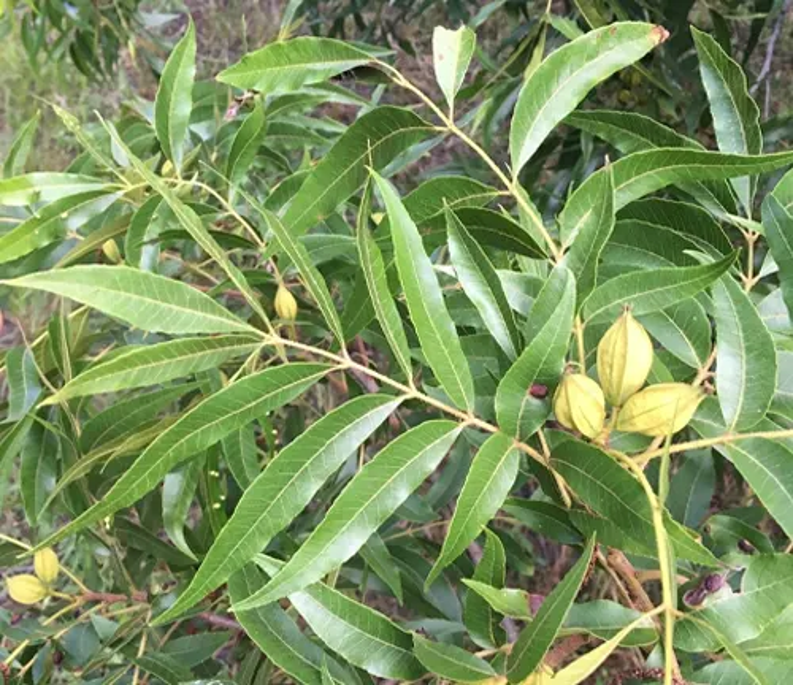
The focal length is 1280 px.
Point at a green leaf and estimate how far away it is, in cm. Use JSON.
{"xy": [200, 433], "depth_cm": 45.4}
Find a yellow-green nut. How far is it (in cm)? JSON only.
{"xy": [624, 359], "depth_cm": 43.6}
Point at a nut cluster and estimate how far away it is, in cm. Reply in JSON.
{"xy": [625, 389], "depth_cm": 44.4}
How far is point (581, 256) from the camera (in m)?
0.45
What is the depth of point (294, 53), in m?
0.53
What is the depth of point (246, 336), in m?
0.49
